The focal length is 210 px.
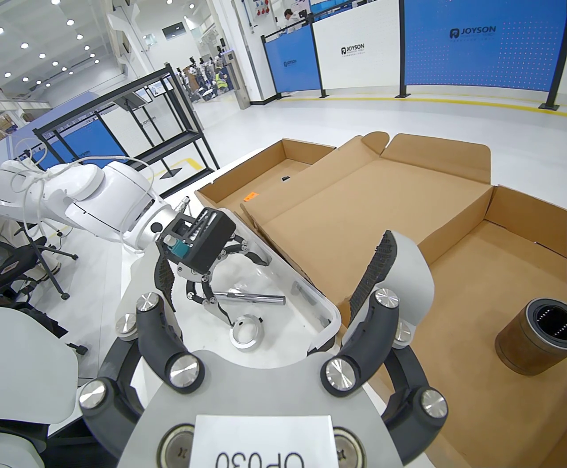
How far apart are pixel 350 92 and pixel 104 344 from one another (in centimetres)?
389.2

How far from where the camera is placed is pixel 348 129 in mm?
2265

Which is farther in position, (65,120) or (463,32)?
(463,32)

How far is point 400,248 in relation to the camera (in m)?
0.088

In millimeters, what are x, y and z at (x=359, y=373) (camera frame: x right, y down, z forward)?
(25, 41, 60)

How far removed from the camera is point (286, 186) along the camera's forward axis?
1.451 ft

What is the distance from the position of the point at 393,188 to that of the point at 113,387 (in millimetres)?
412

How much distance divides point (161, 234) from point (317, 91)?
4260 millimetres

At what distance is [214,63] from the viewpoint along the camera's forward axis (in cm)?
440.7

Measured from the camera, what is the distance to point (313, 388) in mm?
58

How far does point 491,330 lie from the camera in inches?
8.88

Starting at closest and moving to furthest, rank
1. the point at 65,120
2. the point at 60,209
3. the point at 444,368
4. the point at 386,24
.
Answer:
the point at 444,368 → the point at 60,209 → the point at 65,120 → the point at 386,24

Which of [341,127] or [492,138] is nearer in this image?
[492,138]

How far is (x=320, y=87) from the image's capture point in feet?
10.993

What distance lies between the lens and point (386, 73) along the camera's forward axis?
98.41 inches

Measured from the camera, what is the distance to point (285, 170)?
0.642 m

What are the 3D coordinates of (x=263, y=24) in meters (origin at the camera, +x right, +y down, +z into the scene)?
(-0.160, -3.828, 3.675)

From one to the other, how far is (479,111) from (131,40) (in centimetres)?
592.5

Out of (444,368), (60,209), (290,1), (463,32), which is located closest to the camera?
(444,368)

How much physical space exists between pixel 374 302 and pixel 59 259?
319.5cm

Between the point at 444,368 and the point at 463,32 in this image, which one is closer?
the point at 444,368

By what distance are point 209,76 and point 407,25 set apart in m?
4.013

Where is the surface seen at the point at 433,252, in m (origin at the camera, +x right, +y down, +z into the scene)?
(0.228, 0.029, 0.291)
